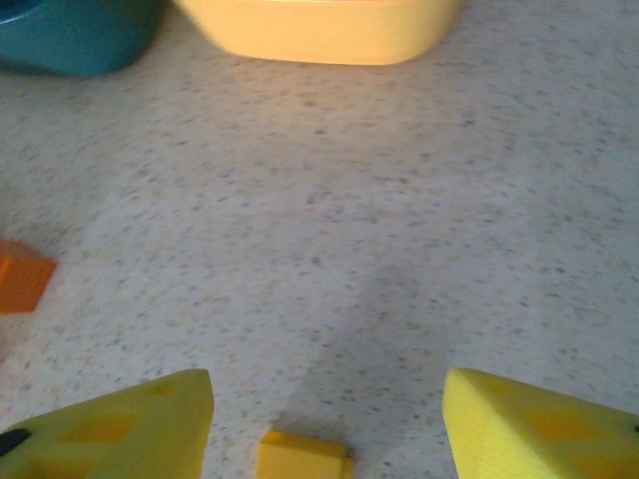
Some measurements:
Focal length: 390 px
1. Give me the range from the camera to the worktop at (379,231). I need it in inches. Digits only.
8
2. how far away is the surface at (254,24) from the camera in this shot
I need it in inches. Digits only.
7
3. I need to know which is nearer the camera, the surface at (546,416) or the yellow brick at (304,458).
surface at (546,416)
4. I want to know how far the surface at (131,110) is from the camera. I need it in inches. Digits only.
9
5. How far apart are the worktop at (379,231) and the surface at (131,110) in real space, point to point (inches)? Digits only.
6
6. Compute the depth of the surface at (303,242) in camera coordinates. I need it in inches. Digits only.
8
7. Work out how far the surface at (570,290) is from the camera's viewpoint. I need it in inches. Digits only.
7
8. Along the viewing direction, how far away is the surface at (461,259) (inches)? Digits only.
7
